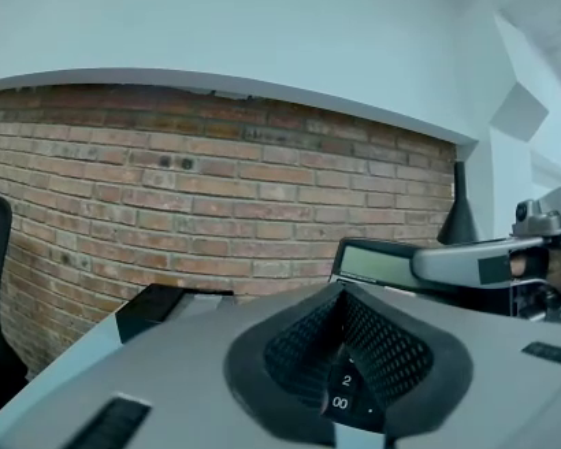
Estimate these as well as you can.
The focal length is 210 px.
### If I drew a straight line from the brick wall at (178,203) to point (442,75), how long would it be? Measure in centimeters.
roughly 104.7 centimeters

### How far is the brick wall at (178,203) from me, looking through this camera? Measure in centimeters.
roughly 61.5 centimeters

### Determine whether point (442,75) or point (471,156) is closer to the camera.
point (442,75)

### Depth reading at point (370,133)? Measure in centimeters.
roughly 63.1 centimeters

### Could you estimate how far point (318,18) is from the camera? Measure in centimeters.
roughly 44.6 centimeters

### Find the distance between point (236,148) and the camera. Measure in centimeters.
roughly 61.0 centimeters

